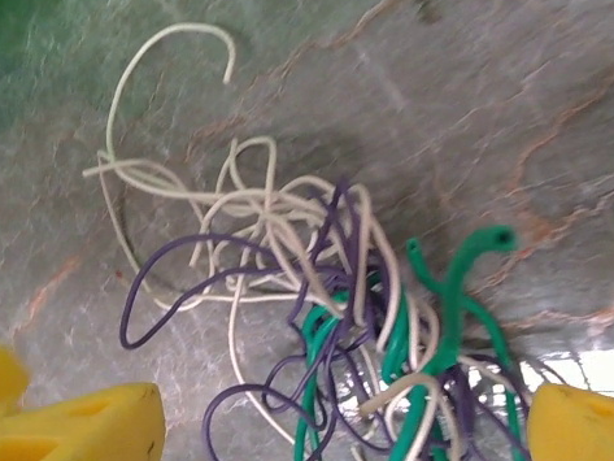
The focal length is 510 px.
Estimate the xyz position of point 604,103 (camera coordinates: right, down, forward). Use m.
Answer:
(0.067, -0.029, 0.109)

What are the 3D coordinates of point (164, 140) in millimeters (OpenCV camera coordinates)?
(-50, -32, 183)

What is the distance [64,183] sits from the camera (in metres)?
0.22

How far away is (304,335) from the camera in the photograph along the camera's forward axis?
0.16m

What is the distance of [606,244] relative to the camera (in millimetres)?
115

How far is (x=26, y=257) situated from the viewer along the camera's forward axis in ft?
0.80

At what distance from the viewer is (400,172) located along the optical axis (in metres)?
0.14

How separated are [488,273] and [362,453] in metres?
0.08

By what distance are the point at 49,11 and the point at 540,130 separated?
187 mm

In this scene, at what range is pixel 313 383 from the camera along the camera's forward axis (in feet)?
0.51

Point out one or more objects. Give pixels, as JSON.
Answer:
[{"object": "purple cable", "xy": [162, 251]}, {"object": "green-teal cable", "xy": [449, 299]}]

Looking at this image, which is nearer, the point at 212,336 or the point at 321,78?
the point at 321,78

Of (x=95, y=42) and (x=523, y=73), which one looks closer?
(x=523, y=73)

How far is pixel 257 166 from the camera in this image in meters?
0.16

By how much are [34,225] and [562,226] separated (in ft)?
0.71

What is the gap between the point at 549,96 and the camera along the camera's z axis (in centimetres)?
11.5

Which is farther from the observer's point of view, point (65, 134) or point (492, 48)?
point (65, 134)
